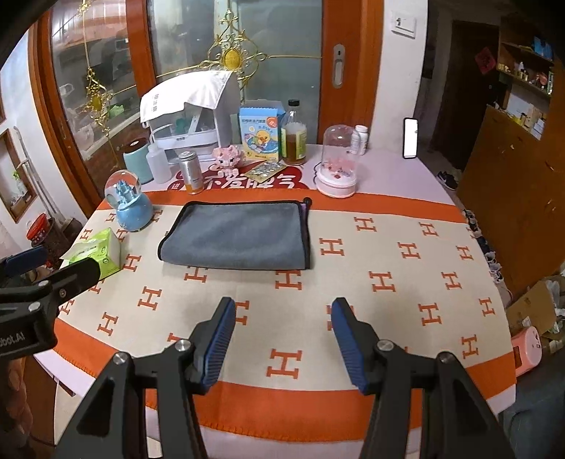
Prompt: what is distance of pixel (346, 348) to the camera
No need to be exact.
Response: Approx. 9 cm

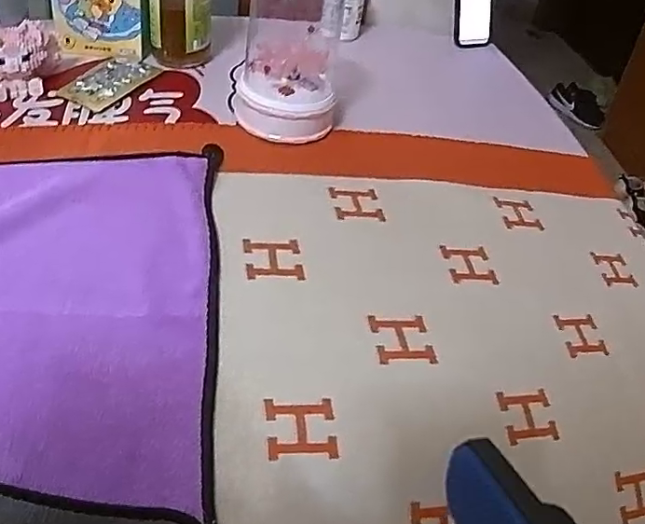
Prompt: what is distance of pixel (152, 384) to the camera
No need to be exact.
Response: Approx. 36 cm

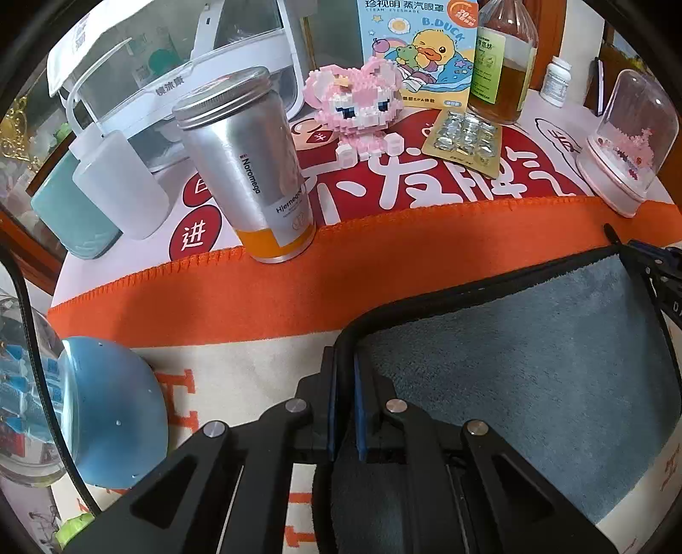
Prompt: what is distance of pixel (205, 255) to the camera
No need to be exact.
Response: Approx. 18 cm

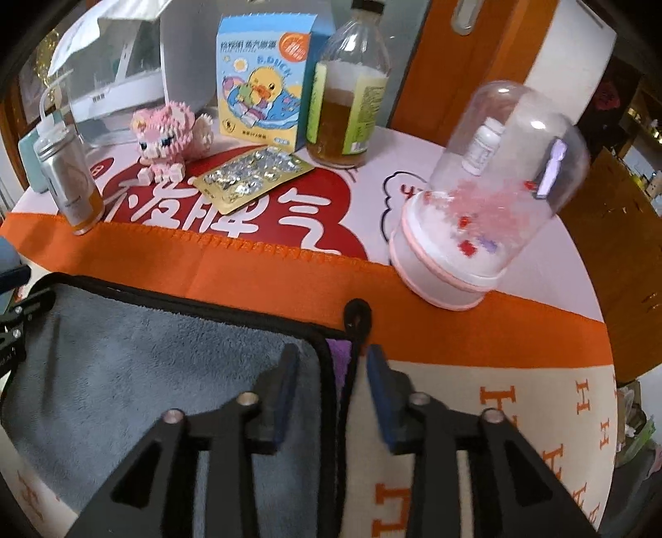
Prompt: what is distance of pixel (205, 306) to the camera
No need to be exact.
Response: Approx. 15 cm

